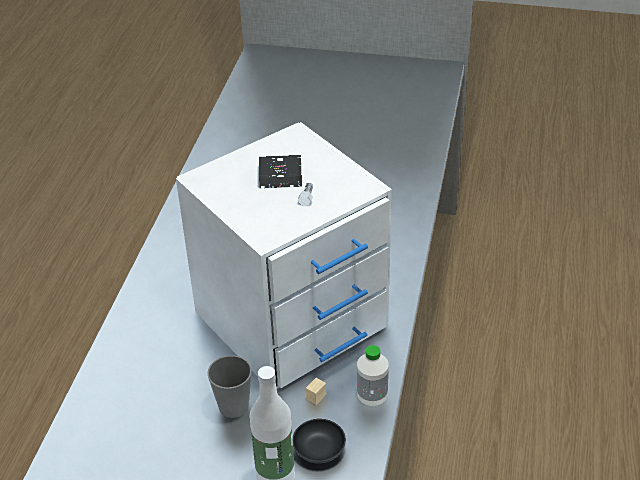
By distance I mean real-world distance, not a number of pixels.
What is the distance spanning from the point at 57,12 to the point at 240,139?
2244mm

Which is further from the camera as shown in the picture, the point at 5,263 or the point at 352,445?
the point at 5,263

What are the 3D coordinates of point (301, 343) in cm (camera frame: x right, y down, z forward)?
(-3.8, 21.4, 212.5)

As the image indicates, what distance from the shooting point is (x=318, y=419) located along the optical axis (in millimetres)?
2078

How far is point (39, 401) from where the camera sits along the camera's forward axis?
2964 mm

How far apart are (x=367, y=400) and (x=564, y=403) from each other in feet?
3.25

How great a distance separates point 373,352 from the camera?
2069 millimetres

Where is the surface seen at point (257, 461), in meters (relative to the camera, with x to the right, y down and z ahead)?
(-0.118, 0.419, 1.940)

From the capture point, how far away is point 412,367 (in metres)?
3.03

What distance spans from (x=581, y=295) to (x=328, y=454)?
1468 millimetres

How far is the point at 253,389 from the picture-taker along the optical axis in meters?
2.18

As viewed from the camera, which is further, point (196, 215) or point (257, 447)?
point (196, 215)

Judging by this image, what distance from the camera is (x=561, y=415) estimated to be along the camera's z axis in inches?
113.30

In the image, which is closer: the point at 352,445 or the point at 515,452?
the point at 352,445

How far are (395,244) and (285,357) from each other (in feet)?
1.75

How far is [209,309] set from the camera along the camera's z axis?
227.5cm

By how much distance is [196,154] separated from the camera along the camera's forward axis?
2826 millimetres
